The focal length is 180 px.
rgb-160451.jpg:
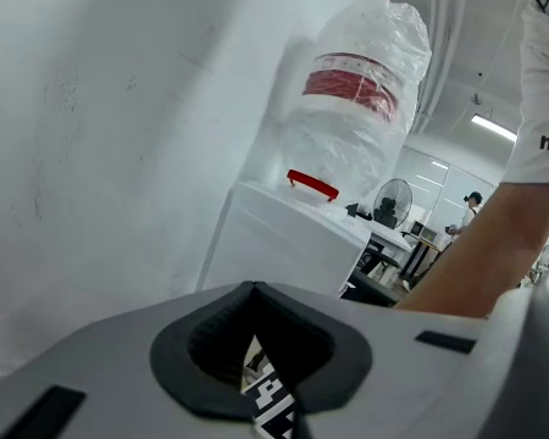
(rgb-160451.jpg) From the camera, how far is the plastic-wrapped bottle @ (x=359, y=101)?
10.3 in
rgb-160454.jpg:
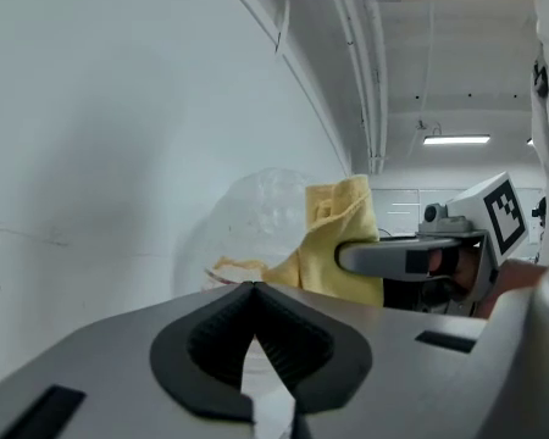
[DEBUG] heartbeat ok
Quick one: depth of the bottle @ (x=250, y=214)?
10.4 in
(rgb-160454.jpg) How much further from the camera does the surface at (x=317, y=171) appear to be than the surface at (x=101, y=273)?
37.9 in
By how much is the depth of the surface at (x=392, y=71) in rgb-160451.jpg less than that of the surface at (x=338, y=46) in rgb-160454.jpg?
48.9 in
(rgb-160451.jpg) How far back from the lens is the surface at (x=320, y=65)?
11.1 in
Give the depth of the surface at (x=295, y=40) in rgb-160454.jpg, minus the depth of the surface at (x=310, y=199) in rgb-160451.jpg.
21.2 in
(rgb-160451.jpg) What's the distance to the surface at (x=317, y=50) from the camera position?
11.4 in
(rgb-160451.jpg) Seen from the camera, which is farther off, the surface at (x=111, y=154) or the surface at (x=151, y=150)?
the surface at (x=151, y=150)
